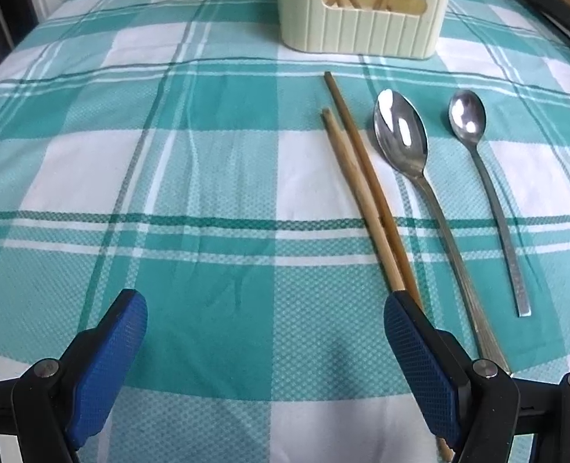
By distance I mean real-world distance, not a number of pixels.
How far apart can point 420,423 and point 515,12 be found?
25.64 inches

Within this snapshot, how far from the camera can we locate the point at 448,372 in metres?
0.078

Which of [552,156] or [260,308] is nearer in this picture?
[260,308]

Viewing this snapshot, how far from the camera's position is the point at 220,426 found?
5.47 inches

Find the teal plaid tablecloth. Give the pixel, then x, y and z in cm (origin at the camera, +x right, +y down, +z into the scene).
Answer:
[150,164], at (-8.7, -4.3, 21.9)

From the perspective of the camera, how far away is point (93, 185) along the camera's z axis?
20.9cm

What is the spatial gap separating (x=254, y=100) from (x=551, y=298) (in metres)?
0.251

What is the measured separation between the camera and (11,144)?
0.753 ft

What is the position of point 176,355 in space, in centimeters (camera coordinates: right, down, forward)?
(-5.0, 5.9, 15.6)

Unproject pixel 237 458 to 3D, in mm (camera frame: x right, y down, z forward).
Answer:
(-19, 98, 131)

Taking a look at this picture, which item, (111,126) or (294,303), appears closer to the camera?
(294,303)

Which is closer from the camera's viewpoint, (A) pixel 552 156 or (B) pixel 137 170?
(B) pixel 137 170

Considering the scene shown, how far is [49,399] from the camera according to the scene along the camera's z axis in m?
0.061

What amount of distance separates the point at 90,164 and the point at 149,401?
6.44 inches

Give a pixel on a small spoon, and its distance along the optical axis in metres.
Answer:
[469, 115], 0.238 metres

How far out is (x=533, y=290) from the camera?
178 millimetres

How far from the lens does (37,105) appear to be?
25.6cm

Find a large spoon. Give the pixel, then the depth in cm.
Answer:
[407, 147], 22.1 cm

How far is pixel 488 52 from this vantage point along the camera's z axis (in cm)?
33.4

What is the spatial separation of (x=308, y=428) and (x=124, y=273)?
12.0 cm
